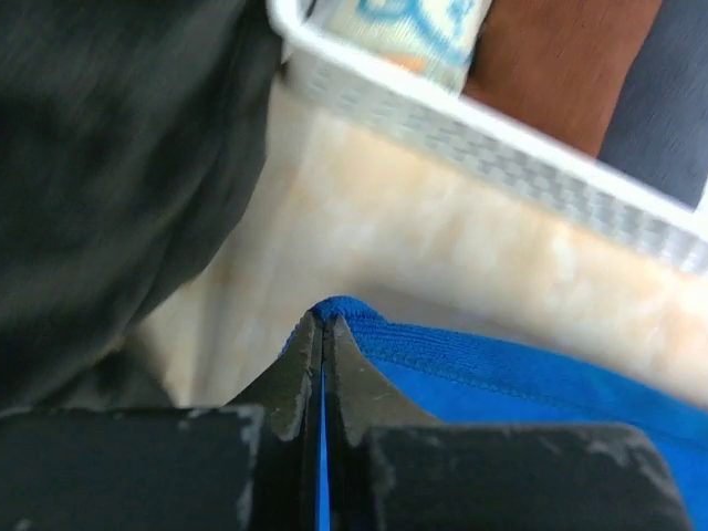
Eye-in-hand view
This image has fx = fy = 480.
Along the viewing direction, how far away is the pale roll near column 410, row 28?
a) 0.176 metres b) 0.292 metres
a
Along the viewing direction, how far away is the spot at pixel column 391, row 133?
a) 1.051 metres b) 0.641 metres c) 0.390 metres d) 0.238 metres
d
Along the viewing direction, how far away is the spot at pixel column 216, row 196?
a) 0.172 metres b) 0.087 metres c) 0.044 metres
a
